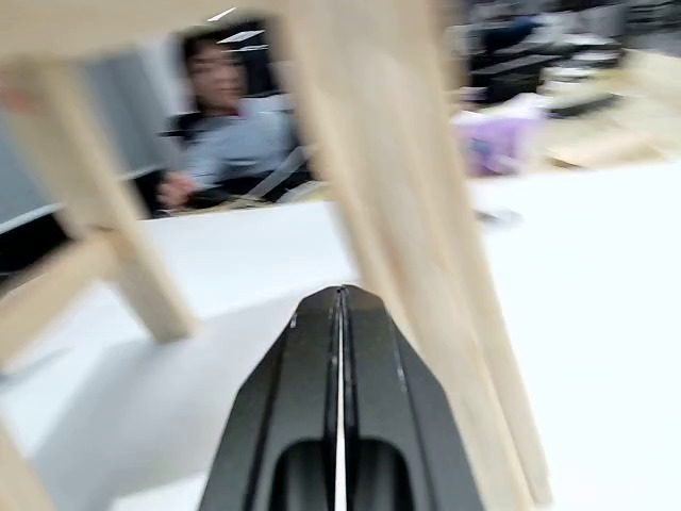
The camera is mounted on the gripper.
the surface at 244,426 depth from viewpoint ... 6.0 cm
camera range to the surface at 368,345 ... 6.9 cm
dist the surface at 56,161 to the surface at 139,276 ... 10.2 cm
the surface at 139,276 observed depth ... 28.3 cm
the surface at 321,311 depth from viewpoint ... 7.9 cm
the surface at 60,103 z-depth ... 21.2 cm
